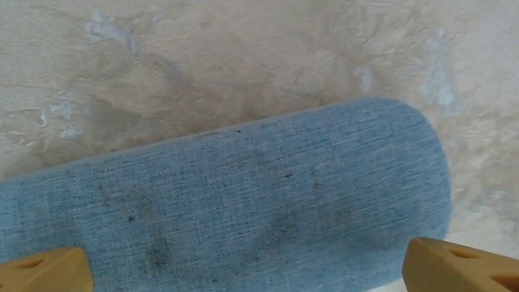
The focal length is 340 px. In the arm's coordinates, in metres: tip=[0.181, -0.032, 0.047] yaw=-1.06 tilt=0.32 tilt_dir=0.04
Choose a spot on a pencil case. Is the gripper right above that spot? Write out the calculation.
Pencil case: at (226, 213)
Going straight down, the gripper lands at: (243, 251)
Gap right in the picture ≈ -0.005 m
Gap up in the picture ≈ 0.012 m
Picture right, in the arm's axes = (cos(yaw), sin(yaw)) = (cos(-1.06), sin(-1.06)) = (0.489, -0.872)
Picture up, in the arm's axes = (-sin(yaw), cos(yaw)) = (0.872, 0.489)
Move = gap right × picture right + gap up × picture up = -0.005 × (0.489, -0.872) + 0.012 × (0.872, 0.489) = (0.008, 0.010) m
Goal = tip + move = (0.181, -0.032) + (0.008, 0.010) = (0.189, -0.022) m
Length of the move = √(0.008² + 0.010²) = 0.013 m
Lined up (within 0.02 m)? 0.013 < 0.02, so yes
